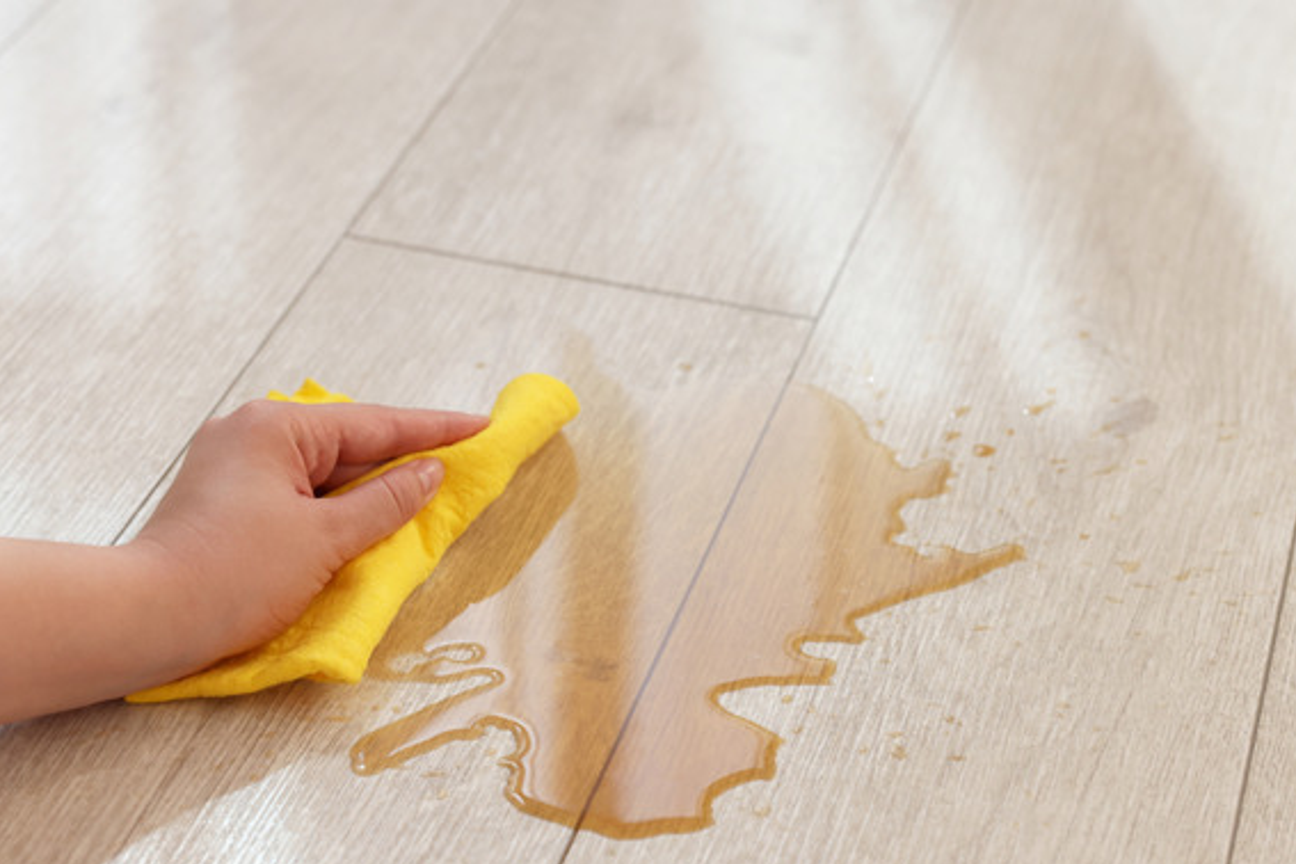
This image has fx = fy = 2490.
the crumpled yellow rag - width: 3.7 in
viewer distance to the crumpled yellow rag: 39.0 in
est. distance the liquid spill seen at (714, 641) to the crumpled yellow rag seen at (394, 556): 5.2 in
